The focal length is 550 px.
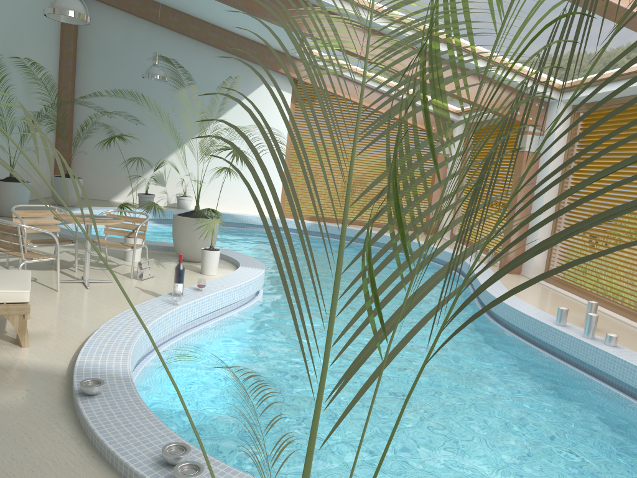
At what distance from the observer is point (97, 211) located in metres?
11.7

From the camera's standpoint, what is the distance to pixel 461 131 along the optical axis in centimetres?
1421

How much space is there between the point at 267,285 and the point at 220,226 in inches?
238

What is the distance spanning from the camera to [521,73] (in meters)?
8.96

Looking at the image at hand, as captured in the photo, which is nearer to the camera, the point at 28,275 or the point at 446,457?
the point at 446,457

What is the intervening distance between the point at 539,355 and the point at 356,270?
4.30 meters

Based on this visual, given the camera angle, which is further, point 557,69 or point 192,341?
point 192,341

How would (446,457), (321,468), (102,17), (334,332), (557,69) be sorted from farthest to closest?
(102,17), (334,332), (446,457), (321,468), (557,69)

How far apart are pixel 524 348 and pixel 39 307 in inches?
202

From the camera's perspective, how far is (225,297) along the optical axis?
6191 millimetres

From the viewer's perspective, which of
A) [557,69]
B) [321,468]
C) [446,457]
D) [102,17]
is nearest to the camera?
[557,69]

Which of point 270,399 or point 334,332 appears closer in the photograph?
point 270,399

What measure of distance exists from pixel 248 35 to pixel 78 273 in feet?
29.0

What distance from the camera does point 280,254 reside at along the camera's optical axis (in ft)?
35.2

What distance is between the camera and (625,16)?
57 cm

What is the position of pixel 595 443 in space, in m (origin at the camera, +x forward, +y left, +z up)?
(4.15, -2.08, -1.54)

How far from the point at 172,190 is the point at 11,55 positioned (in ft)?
15.6

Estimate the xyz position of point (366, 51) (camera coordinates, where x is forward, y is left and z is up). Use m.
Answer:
(1.13, -0.10, 0.38)

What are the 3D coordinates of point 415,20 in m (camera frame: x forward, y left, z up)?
(1.17, -0.20, 0.46)

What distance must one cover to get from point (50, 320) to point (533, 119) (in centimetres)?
823

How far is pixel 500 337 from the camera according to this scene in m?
6.73

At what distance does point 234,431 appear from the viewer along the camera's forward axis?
3.72m

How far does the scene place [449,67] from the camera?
1.08 metres
